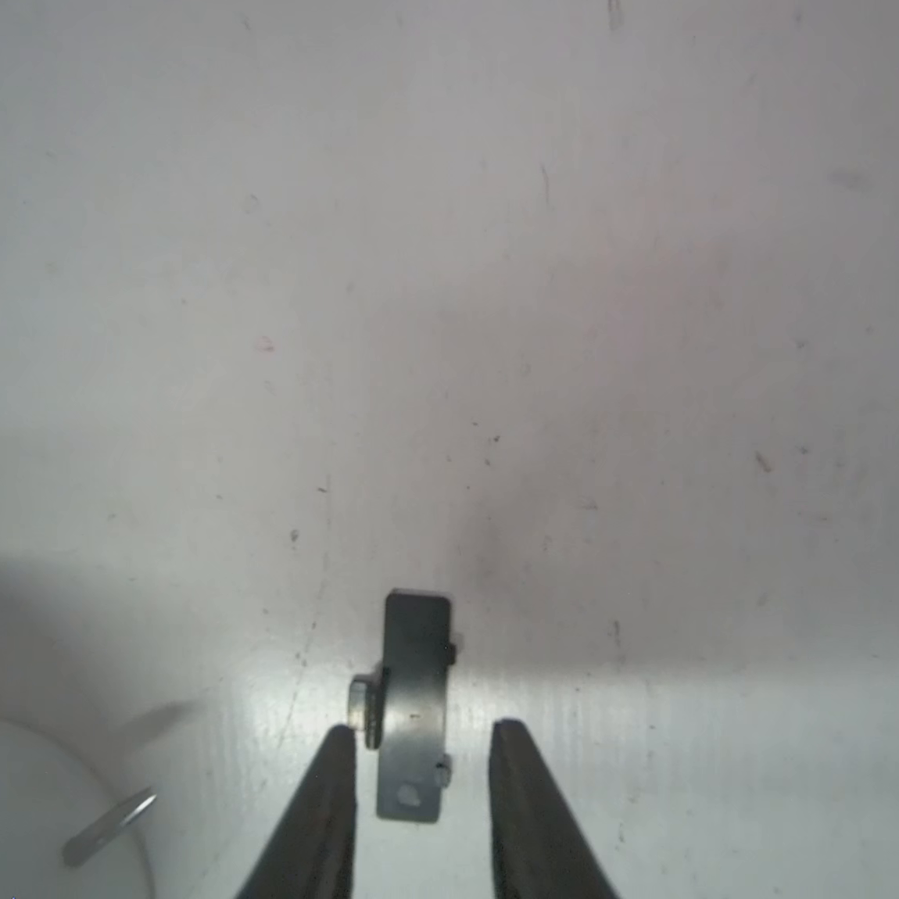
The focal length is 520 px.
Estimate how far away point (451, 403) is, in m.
0.128
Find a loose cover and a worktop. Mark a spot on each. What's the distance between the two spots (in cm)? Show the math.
Loose cover: pixel (410, 690), depth ~ 13.1 cm
Worktop: pixel (744, 367), depth ~ 12.2 cm
Gap across the image ~ 10.7 cm
Depth gap = 13.1 - 12.2 = 0.9 cm
Distance = sqrt(gap across the image**2 + depth gap**2) = sqrt(10.7**2 + 0.9**2) = 10.7 cm
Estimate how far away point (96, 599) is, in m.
0.136
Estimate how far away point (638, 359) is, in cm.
12.4
